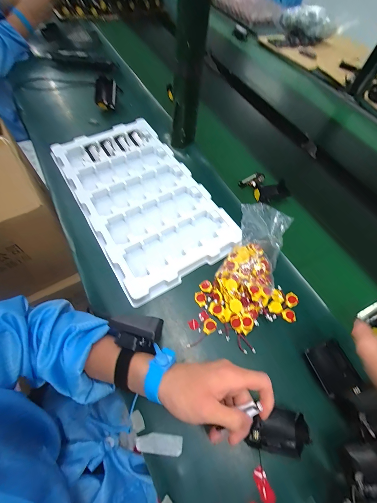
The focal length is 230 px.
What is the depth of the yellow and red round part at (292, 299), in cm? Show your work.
Edges: (290, 291), (290, 308)
True size ≈ 2.9 cm
Apparent size = 308 - 291 = 17 px
Depth = focal length × true size / apparent size = 230 × 2.9 / 17 = 39.2 cm
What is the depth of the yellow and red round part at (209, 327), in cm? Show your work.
Edges: (209, 317), (209, 334)
True size ≈ 2.8 cm
Apparent size = 334 - 317 = 17 px
Depth = focal length × true size / apparent size = 230 × 2.8 / 17 = 37.9 cm
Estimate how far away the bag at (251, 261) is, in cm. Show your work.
Edges: (262, 203), (236, 333)
True size ≈ 23.2 cm
Apparent size = √((262 - 236)² + (333 - 203)²) = 133 px
Depth = focal length × true size / apparent size = 230 × 23.2 / 133 = 40.1 cm
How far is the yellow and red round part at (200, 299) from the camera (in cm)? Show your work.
Edges: (201, 291), (201, 307)
True size ≈ 2.9 cm
Apparent size = 307 - 291 = 16 px
Depth = focal length × true size / apparent size = 230 × 2.9 / 16 = 41.7 cm
